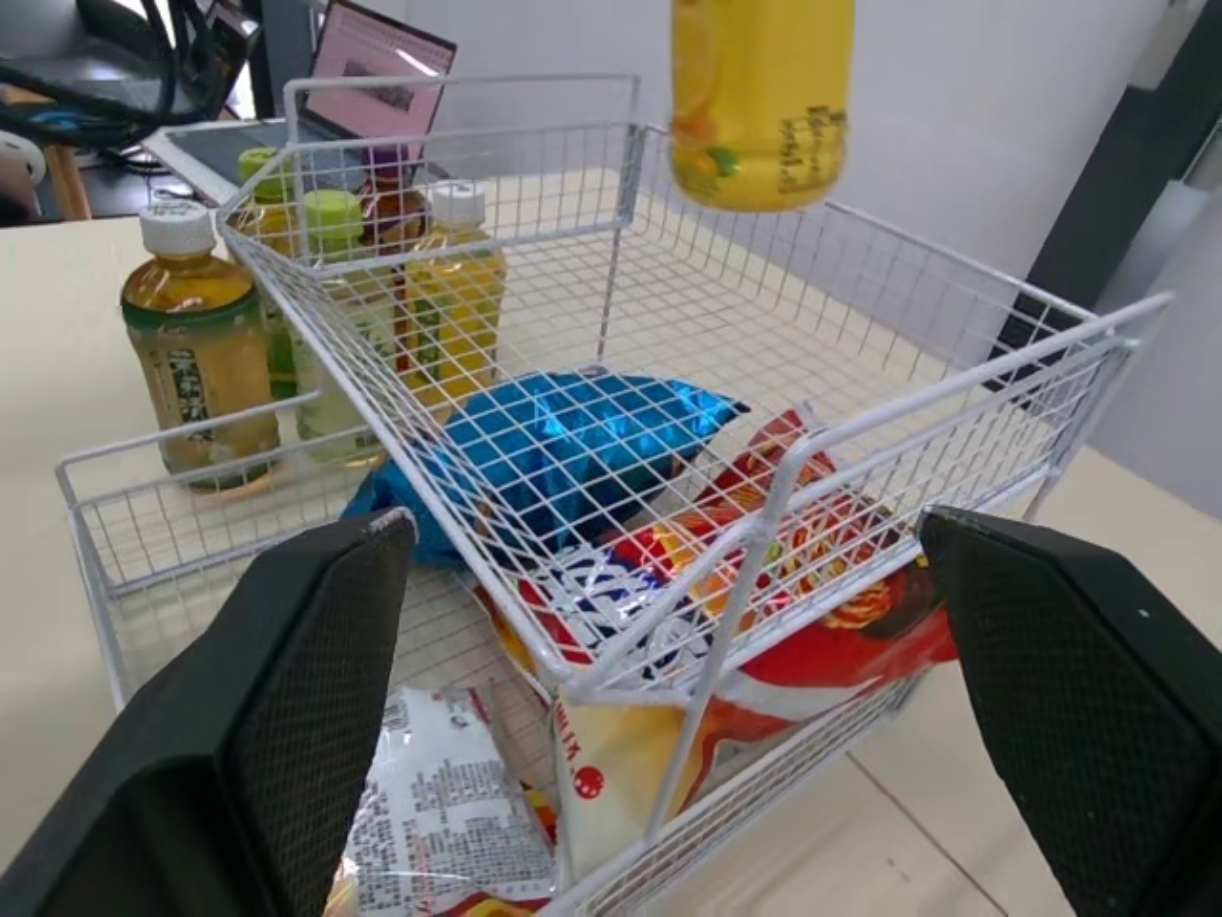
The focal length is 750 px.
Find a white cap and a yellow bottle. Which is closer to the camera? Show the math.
White cap: at (176, 228), depth ≈ 33.3 cm
Yellow bottle: at (760, 65), depth ≈ 22.0 cm
Comparison: 22.0 < 33.3
Closer to the camera: yellow bottle
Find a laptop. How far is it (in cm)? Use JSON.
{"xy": [363, 42], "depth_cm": 111.8}
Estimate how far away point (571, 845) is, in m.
0.24
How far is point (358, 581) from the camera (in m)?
0.08
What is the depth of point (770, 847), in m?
0.31
